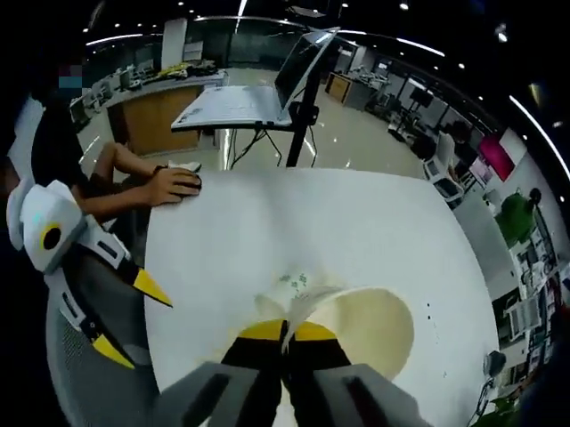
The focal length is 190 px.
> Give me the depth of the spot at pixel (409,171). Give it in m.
2.278 m from the camera.
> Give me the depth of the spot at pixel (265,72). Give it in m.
3.444 m from the camera.
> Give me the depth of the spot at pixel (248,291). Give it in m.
0.301 m from the camera.
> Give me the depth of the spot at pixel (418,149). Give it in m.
2.737 m from the camera.
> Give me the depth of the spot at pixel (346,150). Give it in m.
2.054 m from the camera.
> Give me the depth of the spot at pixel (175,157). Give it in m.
1.430 m from the camera.
